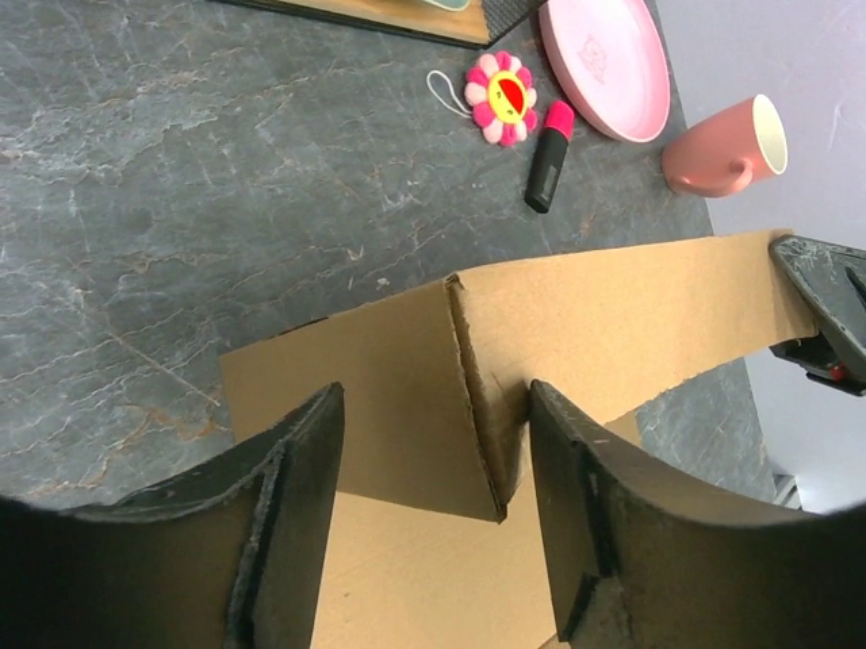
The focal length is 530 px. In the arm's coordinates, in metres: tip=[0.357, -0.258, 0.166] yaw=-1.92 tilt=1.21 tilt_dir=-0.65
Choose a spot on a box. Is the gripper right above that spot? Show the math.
Box: pixel (435, 361)
Going straight down, the gripper lands at: (434, 392)
Error right in the picture ≈ -0.005 m
Error up in the picture ≈ 0.007 m
Picture right, in the arm's axes = (cos(yaw), sin(yaw)) = (cos(-1.92), sin(-1.92)) = (-0.342, -0.940)
Picture up, in the arm's axes = (-sin(yaw), cos(yaw)) = (0.940, -0.342)
Move = error right · picture right + error up · picture up = -0.005 · (-0.342, -0.940) + 0.007 · (0.940, -0.342) = (0.008, 0.002) m
New position = tip + move = (0.357, -0.258) + (0.008, 0.002) = (0.365, -0.256) m
Length of the move = √(0.008² + 0.002²) = 0.008 m
Lined up (within 0.02 m)? 0.008 < 0.02, so yes
